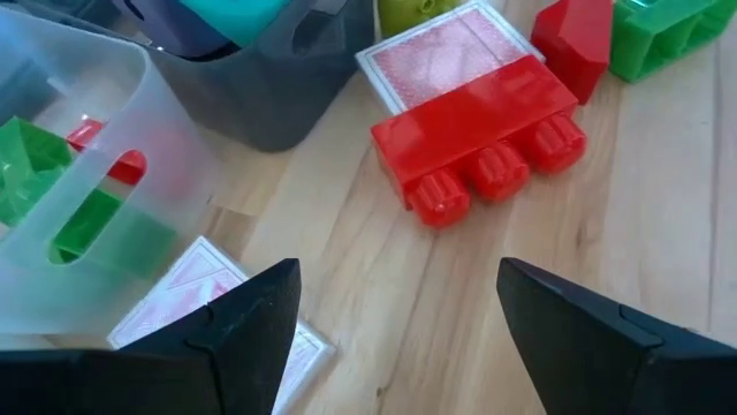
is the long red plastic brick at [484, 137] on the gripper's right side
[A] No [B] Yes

[B] Yes

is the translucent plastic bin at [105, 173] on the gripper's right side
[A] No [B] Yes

[A] No

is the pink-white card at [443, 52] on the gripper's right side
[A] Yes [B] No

[A] Yes

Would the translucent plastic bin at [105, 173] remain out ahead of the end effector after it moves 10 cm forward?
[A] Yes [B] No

[B] No

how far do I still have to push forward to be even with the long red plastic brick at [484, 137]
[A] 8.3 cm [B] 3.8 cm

[A] 8.3 cm

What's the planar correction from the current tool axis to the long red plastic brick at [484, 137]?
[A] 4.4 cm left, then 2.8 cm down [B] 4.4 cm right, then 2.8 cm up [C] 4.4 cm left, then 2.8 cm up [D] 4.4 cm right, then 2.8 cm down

[B] 4.4 cm right, then 2.8 cm up

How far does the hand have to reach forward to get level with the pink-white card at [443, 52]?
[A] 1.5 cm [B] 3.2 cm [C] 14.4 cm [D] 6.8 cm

[C] 14.4 cm

